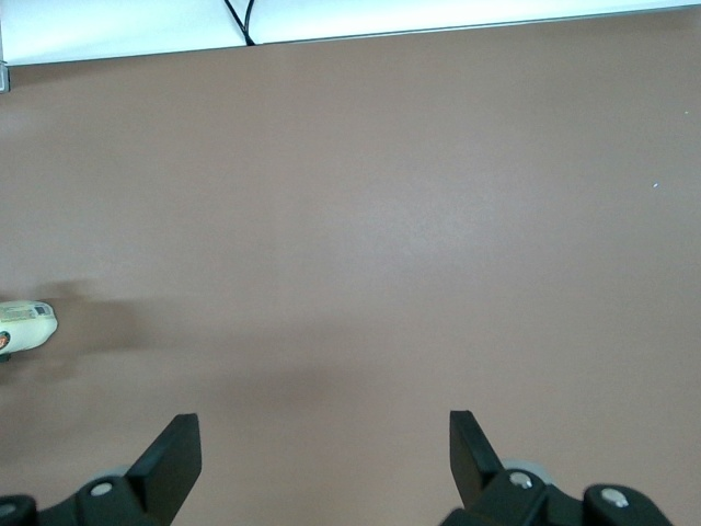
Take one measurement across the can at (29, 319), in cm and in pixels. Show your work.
Real size ≈ 7.1 cm
Edges: (29, 300), (29, 349)
Size in pixels = 349 − 300 = 49 px
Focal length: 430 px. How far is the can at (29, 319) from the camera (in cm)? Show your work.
Depth = focal length × real size ÷ size in pixels = 430 × 7.1 ÷ 49 = 62.3 cm
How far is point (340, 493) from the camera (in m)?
0.651
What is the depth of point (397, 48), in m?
0.646
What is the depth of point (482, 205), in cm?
64.6
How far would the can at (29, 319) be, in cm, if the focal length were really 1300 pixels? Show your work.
Depth = focal length × real size ÷ size in pixels = 1300 × 7.1 ÷ 49 = 188.4 cm
